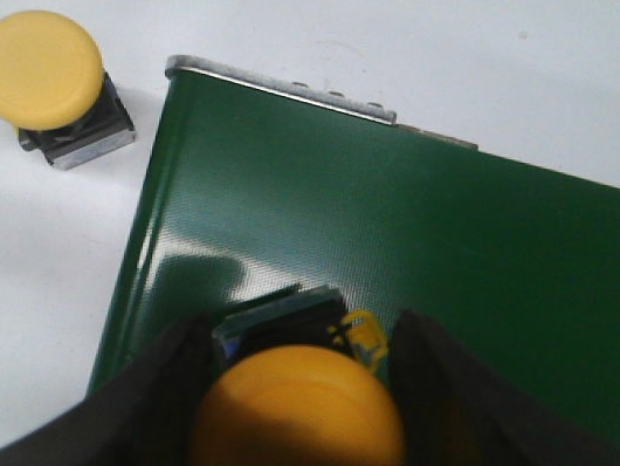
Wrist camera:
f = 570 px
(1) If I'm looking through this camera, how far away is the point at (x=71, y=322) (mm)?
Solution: 244 millimetres
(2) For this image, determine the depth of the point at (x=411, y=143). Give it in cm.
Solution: 20.4 centimetres
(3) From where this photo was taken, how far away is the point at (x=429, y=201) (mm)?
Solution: 203 millimetres
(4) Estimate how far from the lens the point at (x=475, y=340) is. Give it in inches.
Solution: 8.0 inches
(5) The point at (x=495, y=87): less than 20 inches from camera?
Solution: yes
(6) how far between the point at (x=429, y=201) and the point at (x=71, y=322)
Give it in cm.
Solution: 15.7 centimetres
